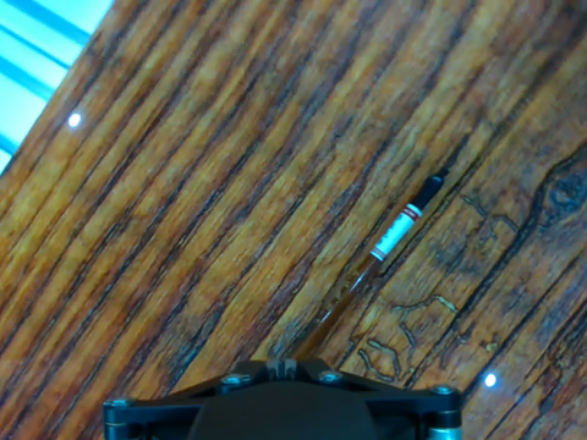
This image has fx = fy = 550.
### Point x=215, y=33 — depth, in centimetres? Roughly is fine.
34 centimeters.

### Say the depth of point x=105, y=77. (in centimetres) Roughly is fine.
34 centimeters.

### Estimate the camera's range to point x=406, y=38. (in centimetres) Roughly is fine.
33 centimeters.

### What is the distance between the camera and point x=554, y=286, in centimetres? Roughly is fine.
31 centimeters.

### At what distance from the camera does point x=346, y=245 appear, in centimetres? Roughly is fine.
32 centimeters.

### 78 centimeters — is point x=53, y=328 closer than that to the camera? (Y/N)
Y.

